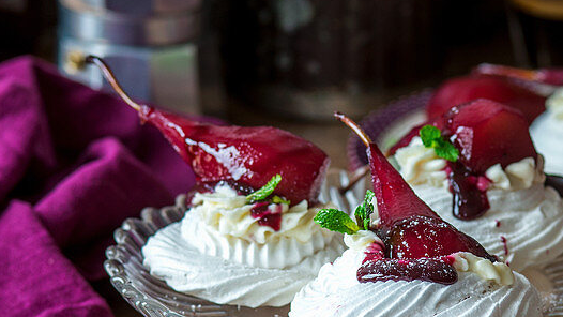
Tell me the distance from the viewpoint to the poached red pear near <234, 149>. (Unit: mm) The camera is 815 mm from the poached red pear near <234, 149>.
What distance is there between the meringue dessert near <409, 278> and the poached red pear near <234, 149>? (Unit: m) Just about 0.113 m.
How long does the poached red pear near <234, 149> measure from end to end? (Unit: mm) I'd guess 110 mm.
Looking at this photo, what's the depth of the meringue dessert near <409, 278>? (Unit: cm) 74.1 cm.
